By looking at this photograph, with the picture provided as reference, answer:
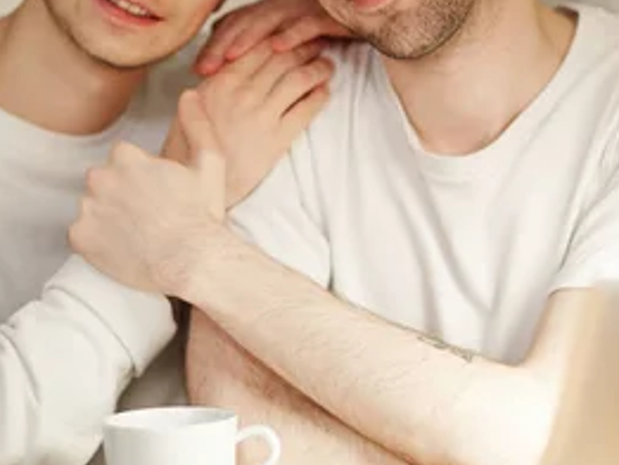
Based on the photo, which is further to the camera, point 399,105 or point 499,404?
point 399,105

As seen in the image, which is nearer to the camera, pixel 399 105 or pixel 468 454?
pixel 468 454

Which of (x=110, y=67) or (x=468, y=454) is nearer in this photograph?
(x=468, y=454)

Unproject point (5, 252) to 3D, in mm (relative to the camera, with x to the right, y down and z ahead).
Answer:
(-263, 17, 1724)

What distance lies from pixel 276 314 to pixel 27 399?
0.68ft

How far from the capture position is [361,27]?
165 cm

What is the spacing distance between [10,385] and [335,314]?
259mm

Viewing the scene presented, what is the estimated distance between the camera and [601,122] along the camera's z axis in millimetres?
1636

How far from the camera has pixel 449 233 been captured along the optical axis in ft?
5.50

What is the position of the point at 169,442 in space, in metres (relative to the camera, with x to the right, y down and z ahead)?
(-0.09, 0.14, 1.30)

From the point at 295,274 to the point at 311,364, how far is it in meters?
0.09

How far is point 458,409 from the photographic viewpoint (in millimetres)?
1456

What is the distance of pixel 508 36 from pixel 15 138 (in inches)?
17.2

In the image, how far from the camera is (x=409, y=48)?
5.42 feet

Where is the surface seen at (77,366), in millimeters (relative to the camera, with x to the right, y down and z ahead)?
(-183, 105, 1571)

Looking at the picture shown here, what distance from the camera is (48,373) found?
1.56m

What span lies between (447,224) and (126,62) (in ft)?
1.02

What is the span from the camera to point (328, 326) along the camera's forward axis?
1498 mm

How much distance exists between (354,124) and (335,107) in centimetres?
2

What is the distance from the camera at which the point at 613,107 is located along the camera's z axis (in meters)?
1.64

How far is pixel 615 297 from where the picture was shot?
43.8 inches
